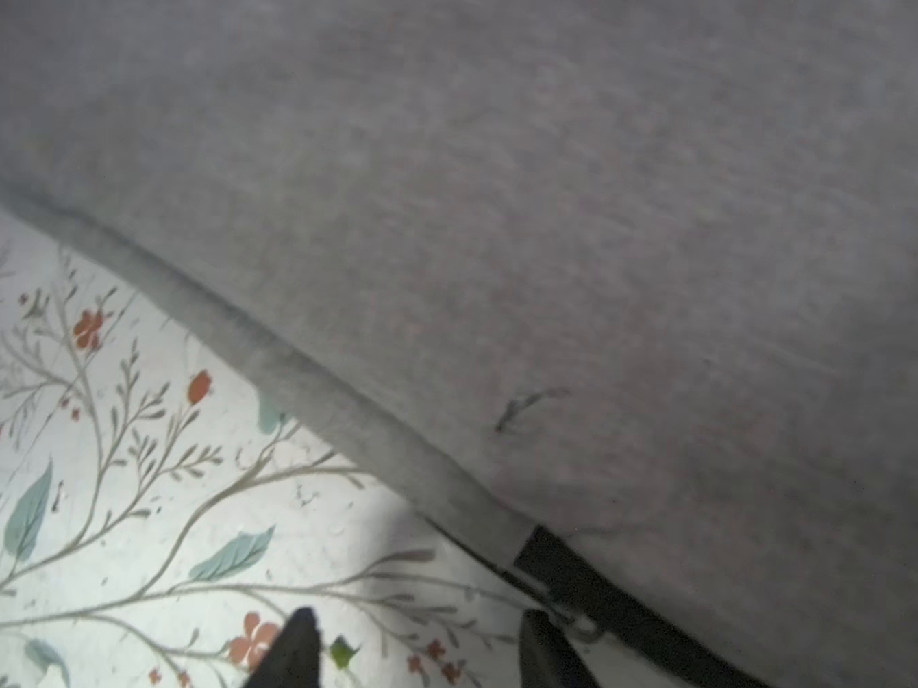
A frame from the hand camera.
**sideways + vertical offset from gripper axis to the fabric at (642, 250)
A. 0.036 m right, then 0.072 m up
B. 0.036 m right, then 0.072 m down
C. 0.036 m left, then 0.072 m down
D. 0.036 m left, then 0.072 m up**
A. 0.036 m right, then 0.072 m up

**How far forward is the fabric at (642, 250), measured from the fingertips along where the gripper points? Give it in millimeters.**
14 mm

